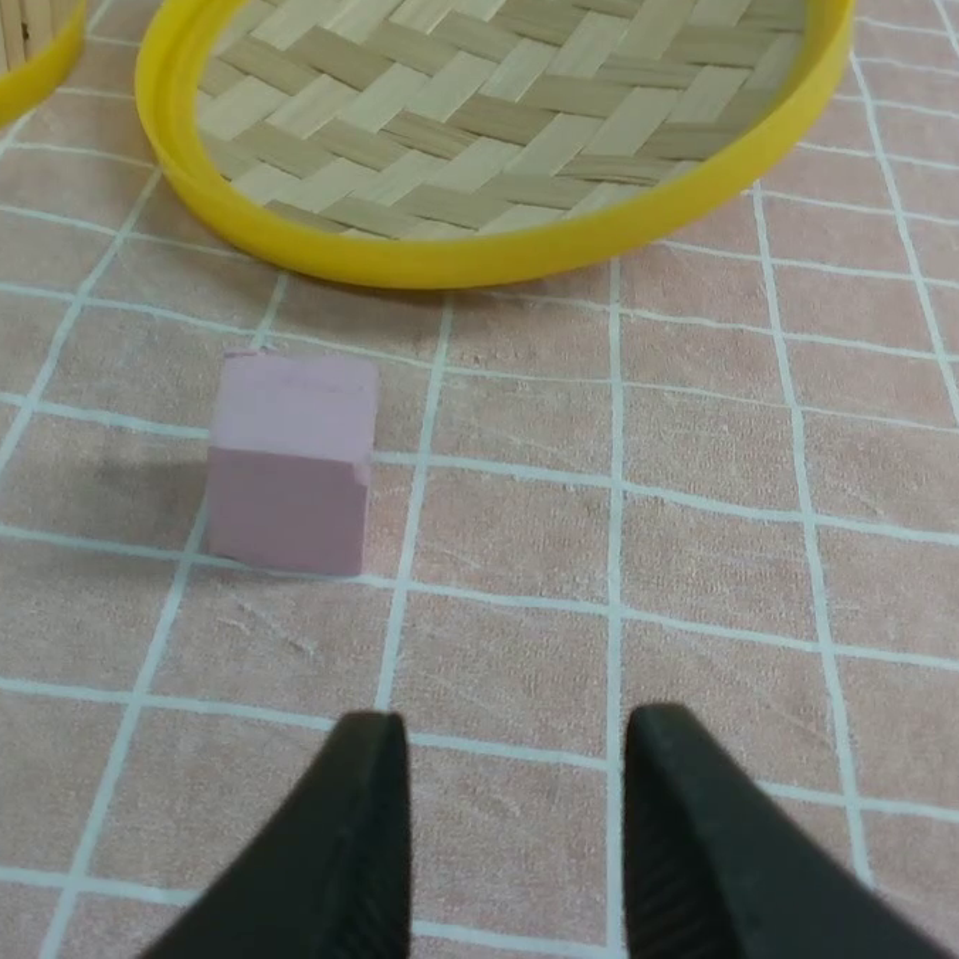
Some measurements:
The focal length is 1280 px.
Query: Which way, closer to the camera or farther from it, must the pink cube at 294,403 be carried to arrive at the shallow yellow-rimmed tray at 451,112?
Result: farther
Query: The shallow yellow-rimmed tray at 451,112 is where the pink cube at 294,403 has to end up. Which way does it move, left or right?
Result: right
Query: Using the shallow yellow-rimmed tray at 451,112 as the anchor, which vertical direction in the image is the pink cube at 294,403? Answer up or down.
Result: down
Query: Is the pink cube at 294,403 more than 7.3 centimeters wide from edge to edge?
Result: No.
